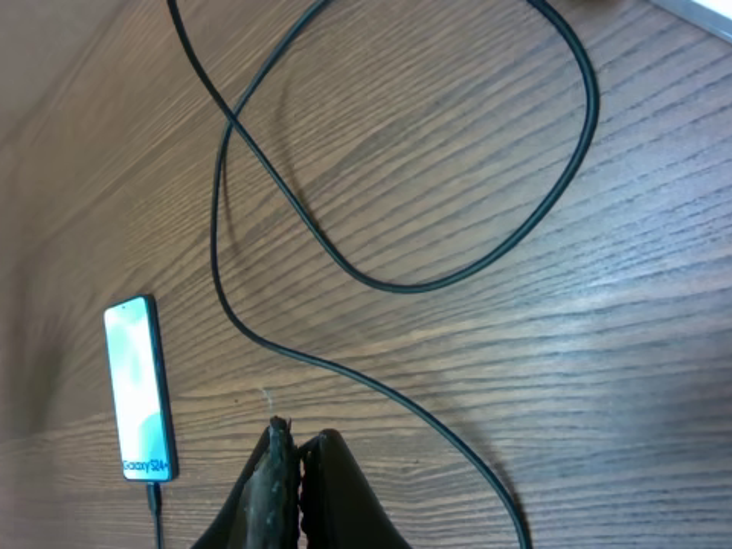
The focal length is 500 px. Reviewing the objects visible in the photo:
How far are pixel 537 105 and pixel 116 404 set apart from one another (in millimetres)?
416

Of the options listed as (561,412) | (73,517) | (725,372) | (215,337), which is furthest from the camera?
(73,517)

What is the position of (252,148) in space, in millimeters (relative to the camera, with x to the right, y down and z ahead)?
(-80, -88, 339)

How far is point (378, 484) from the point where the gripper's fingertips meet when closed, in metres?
0.219

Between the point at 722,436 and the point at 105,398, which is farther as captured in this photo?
the point at 105,398

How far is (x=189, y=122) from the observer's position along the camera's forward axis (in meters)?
0.390

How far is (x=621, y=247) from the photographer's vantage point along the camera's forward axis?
0.230 m

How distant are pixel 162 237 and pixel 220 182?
0.083 metres

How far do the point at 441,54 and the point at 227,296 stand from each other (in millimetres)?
218

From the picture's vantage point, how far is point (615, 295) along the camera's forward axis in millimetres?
231

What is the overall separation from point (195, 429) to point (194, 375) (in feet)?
0.138

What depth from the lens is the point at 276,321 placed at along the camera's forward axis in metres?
0.337

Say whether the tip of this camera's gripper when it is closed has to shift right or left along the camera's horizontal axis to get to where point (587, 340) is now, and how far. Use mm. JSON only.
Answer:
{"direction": "right", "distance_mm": 110}

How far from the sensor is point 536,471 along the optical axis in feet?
0.815

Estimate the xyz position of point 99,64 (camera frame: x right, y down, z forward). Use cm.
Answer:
(-26.6, -21.0, 46.6)

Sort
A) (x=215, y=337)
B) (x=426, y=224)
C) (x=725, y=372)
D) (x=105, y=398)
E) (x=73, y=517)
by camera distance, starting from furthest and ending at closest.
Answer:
(x=73, y=517) > (x=105, y=398) > (x=215, y=337) > (x=426, y=224) > (x=725, y=372)

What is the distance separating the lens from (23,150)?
1.847 ft

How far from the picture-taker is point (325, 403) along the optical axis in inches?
12.38

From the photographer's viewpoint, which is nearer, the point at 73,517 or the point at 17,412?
the point at 73,517

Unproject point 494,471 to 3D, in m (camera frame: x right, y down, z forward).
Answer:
(0.064, 0.100, 0.258)

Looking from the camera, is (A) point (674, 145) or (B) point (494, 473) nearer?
(A) point (674, 145)

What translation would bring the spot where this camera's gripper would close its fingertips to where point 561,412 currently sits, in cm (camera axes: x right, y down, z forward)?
(10.1, 3.0, 14.8)

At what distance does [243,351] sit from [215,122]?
0.580ft

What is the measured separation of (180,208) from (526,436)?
303 millimetres

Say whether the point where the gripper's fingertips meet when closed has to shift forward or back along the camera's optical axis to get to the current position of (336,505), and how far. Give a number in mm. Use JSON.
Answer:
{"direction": "back", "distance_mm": 29}

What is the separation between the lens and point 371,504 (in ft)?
0.216

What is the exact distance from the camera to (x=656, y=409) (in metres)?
0.223
